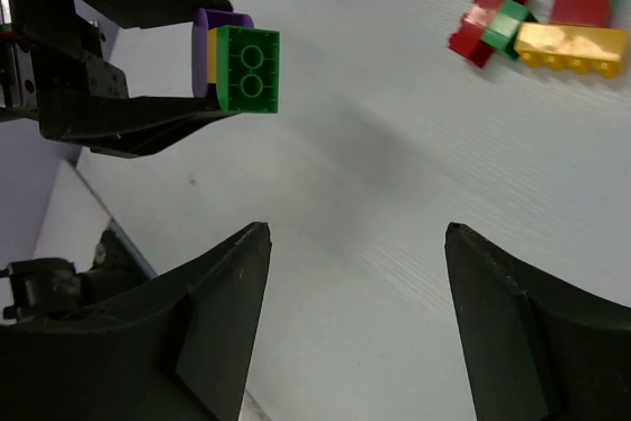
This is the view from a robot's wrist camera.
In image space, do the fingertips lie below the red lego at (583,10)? yes
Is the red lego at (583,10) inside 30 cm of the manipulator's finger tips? yes
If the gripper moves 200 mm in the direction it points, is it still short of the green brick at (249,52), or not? no
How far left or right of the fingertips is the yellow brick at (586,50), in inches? 5.5 in to the right
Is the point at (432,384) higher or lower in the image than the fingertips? lower
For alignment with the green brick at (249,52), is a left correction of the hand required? yes
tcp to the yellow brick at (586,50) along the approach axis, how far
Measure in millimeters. about 149 mm
